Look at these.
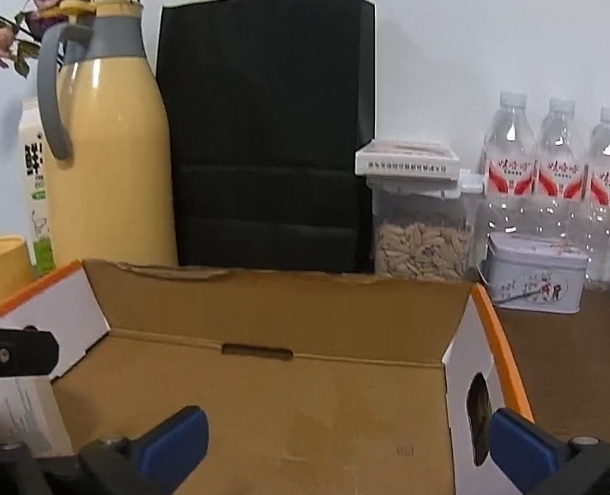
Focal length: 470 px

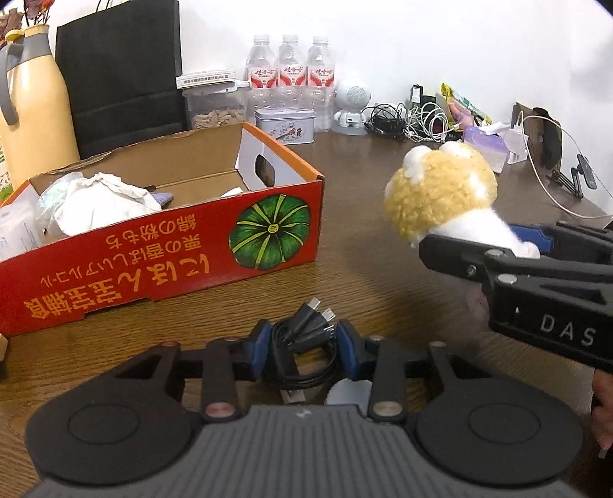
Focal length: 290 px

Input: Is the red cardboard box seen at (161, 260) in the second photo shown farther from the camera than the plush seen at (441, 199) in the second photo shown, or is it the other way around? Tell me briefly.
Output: The red cardboard box.
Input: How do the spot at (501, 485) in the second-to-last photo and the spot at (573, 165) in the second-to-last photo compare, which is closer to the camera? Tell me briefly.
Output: The spot at (501, 485) in the second-to-last photo.
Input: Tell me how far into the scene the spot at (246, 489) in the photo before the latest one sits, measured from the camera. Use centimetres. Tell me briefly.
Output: Close to 22.5 cm.
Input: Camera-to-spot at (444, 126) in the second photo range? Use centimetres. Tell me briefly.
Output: Its depth is about 60.9 cm.
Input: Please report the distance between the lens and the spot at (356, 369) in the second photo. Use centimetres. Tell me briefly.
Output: The depth is 9.7 cm.
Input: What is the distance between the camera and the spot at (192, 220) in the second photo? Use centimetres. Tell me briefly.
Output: Maybe 16.1 cm.
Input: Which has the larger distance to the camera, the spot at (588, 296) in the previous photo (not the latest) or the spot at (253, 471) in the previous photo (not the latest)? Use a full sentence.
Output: The spot at (588, 296) in the previous photo (not the latest), it's more distant.
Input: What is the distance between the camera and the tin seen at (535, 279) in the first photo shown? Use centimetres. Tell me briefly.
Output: Roughly 42.9 cm.
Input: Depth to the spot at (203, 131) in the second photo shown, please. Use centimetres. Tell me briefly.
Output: 32.6 cm or so.
